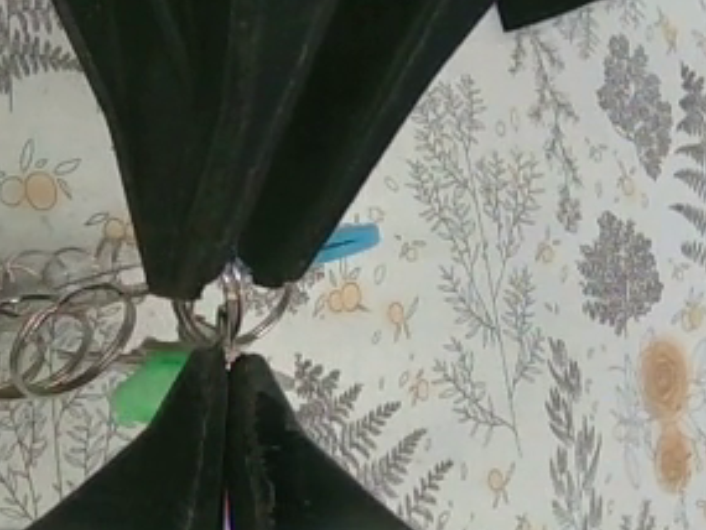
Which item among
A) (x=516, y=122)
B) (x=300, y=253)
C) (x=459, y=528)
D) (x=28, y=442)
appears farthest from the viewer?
(x=516, y=122)

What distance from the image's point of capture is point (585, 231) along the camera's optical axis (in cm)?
47.6

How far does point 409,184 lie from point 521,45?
0.102 meters

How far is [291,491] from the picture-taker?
90mm

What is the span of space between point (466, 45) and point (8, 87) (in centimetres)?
21.4

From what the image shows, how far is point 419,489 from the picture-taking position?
39.8 cm

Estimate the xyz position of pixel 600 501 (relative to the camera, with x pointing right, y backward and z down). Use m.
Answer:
(0.113, -0.465, 0.109)

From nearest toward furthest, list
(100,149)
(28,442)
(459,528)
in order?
(28,442) < (100,149) < (459,528)

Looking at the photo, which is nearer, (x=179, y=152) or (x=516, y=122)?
(x=179, y=152)

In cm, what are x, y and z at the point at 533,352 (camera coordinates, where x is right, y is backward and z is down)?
(7.9, -44.6, 3.9)

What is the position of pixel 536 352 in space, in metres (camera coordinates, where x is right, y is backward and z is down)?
(0.081, -0.447, 0.039)

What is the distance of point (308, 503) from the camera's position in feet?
0.287

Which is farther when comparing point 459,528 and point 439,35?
point 459,528

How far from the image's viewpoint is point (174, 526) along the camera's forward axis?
0.080 metres

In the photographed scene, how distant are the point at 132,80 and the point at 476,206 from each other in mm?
306

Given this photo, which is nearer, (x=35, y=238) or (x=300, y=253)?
(x=300, y=253)

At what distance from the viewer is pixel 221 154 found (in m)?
0.125

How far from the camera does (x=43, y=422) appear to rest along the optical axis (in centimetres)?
30.3

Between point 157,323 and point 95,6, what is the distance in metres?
0.194

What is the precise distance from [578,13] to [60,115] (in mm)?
280

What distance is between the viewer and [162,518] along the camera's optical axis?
82 mm

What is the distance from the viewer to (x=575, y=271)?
469 millimetres

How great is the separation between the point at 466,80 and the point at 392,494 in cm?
18.2
